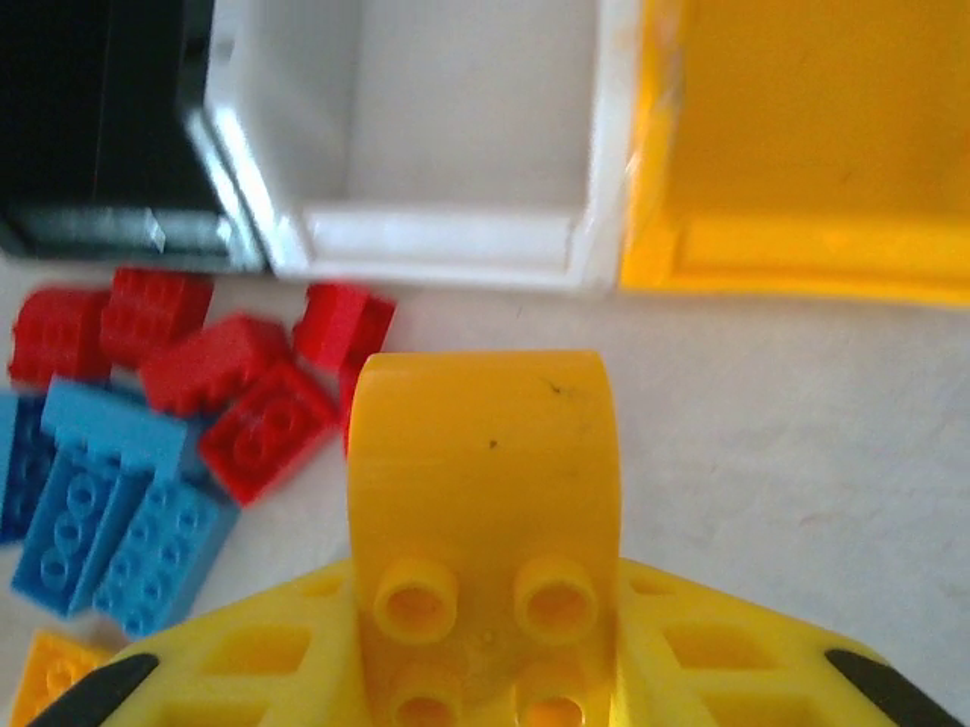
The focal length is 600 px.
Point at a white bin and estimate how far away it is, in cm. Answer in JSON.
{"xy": [413, 140], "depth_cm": 23.8}
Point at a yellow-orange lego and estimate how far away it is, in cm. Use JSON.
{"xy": [58, 659], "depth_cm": 24.0}
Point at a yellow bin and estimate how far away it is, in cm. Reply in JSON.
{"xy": [799, 165], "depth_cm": 21.3}
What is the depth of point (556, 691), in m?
0.07
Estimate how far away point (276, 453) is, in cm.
22.5
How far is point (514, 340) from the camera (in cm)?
23.1
